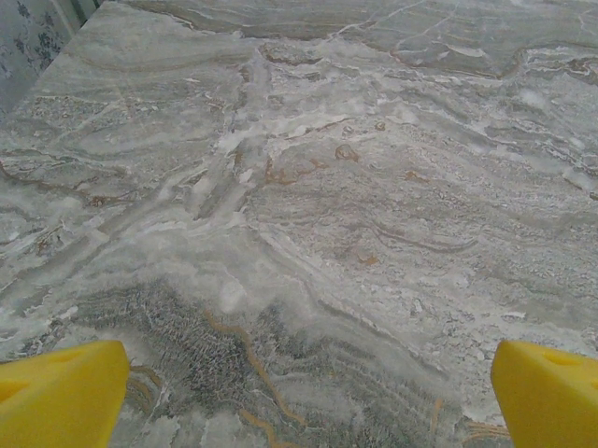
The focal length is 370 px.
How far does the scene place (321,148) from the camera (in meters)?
0.224

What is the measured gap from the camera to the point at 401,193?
0.201 metres

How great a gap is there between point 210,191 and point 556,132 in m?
0.215

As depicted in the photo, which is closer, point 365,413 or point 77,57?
point 365,413

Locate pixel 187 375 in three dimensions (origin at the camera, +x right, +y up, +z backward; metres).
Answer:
(-0.047, -0.061, -0.146)

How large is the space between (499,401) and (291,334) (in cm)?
8.4

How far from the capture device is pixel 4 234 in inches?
7.53

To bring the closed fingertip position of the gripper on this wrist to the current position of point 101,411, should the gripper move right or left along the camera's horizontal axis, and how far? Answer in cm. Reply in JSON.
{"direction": "left", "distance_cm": 4.8}

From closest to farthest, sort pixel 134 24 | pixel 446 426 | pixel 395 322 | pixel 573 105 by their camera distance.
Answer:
pixel 446 426
pixel 395 322
pixel 573 105
pixel 134 24

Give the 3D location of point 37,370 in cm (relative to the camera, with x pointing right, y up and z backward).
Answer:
(-5.4, -3.0, -7.4)

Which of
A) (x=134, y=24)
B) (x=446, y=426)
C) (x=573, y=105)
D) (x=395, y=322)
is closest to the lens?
(x=446, y=426)

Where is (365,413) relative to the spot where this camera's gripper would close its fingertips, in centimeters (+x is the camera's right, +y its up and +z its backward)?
(2.2, -3.6, -4.3)

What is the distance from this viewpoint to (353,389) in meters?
0.141

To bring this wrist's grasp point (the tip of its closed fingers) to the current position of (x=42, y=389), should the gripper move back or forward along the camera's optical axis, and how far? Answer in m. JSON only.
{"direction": "back", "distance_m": 0.026}

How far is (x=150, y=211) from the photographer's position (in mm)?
198

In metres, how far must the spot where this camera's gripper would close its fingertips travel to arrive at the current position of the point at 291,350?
0.061

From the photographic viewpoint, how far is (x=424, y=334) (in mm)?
153

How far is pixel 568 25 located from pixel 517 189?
0.215 m

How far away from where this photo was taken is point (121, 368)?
0.302 feet

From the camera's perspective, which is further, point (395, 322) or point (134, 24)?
point (134, 24)

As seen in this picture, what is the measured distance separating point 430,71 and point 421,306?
7.56 inches

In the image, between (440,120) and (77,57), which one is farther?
(77,57)

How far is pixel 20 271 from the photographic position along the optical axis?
0.582 ft

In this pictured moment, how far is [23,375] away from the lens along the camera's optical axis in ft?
0.235

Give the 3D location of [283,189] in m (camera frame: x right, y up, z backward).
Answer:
(-0.011, 0.019, -0.205)

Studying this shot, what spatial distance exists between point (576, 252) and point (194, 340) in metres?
0.183

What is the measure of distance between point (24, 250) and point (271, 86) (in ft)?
0.602
